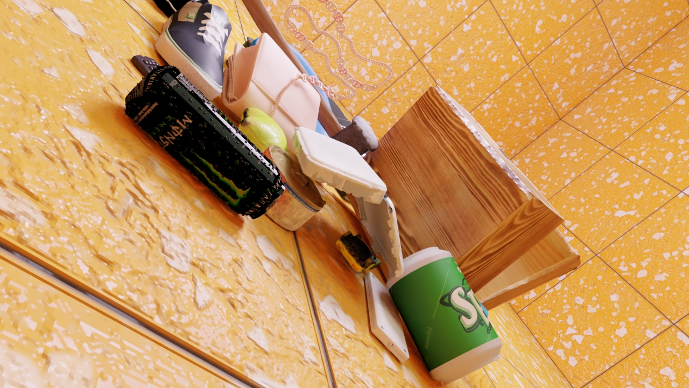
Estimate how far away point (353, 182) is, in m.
0.55
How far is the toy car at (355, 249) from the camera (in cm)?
61.1
